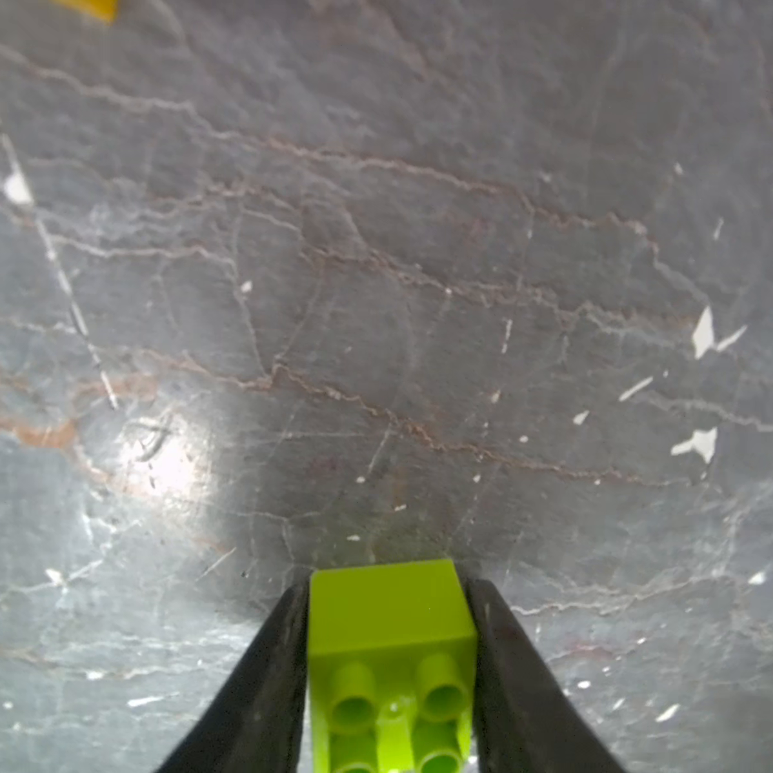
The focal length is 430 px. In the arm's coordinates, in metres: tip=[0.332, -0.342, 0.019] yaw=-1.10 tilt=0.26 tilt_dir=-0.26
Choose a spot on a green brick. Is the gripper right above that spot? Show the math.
Green brick: pixel (391, 629)
Where the gripper would land: (388, 614)
Error right in the picture ~ -0.002 m
Error up in the picture ~ 0.010 m (as if seen from straight overhead; perspective puts the point's pixel below the landing spot)
Picture right, in the arm's axes = (cos(yaw), sin(yaw)) = (cos(-1.10), sin(-1.10)) = (0.454, -0.891)
Picture up, in the arm's axes = (-sin(yaw), cos(yaw)) = (0.891, 0.454)
Move = error right * picture right + error up * picture up = -0.002 * (0.454, -0.891) + 0.010 * (0.891, 0.454) = (0.008, 0.006) m
Goal = tip + move = (0.332, -0.342) + (0.008, 0.006) = (0.340, -0.336) m
Length of the move = sqrt(0.008**2 + 0.006**2) = 0.010 m
Lined up (within 0.02 m)? 0.010 < 0.02, so yes
